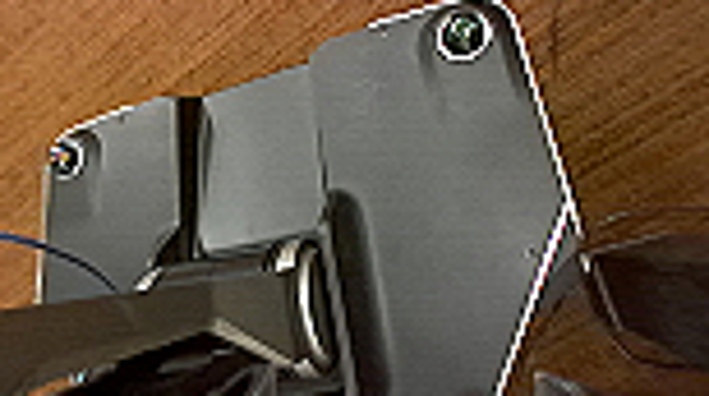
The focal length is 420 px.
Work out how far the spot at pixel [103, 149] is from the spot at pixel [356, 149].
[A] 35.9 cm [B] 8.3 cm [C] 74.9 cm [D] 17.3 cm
[A]
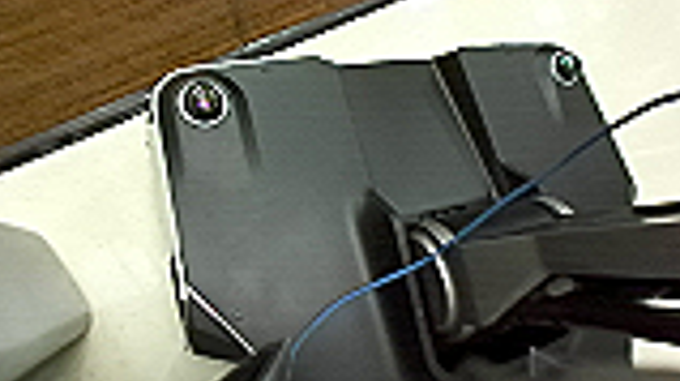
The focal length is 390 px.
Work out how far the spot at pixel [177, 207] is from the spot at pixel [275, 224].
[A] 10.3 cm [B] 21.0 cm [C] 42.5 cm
[A]
